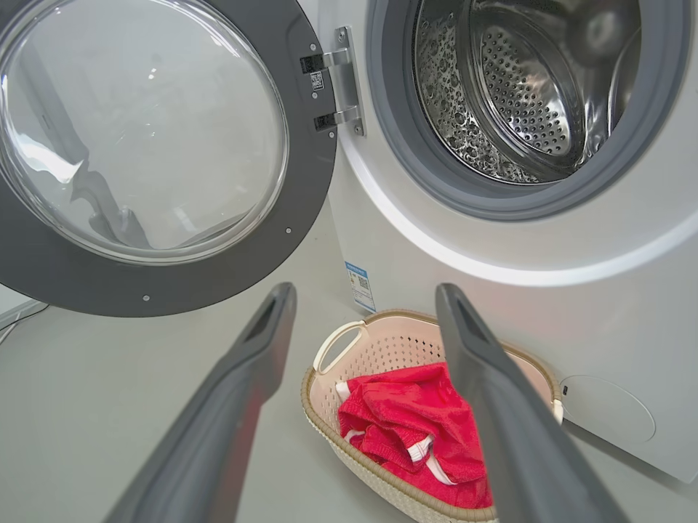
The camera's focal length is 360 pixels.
* **the door located at (113, 144) depth value (inches):** 13.0
* **the point at (155, 404) camera distance (inches):** 24.6
* **more distant: the point at (459, 193) or the point at (577, 194):** point at (459, 193)
* **distance from the door located at (113, 144) to the point at (467, 490) (inches):** 19.4
* **shallower of the point at (167, 397) and the point at (467, 490):** point at (467, 490)
* **camera range to the point at (221, 208) (inches):** 16.0
* **range to the point at (331, 55) (inches):** 16.1
